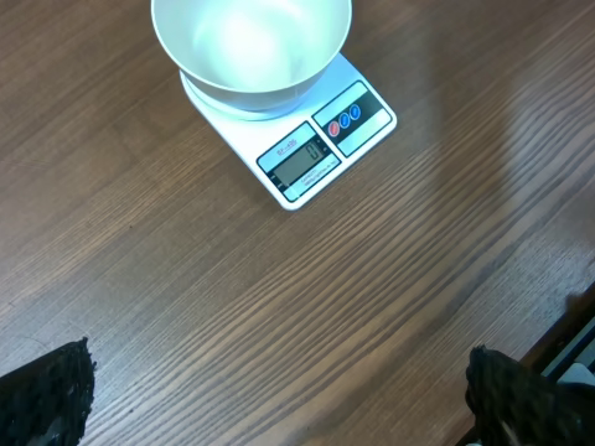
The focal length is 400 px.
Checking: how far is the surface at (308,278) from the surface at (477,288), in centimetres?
16.9 cm

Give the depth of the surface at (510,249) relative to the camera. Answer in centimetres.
41.1 cm

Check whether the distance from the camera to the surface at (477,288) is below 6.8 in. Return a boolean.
False

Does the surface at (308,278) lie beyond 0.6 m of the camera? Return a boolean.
False

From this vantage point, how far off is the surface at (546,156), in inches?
17.1 in

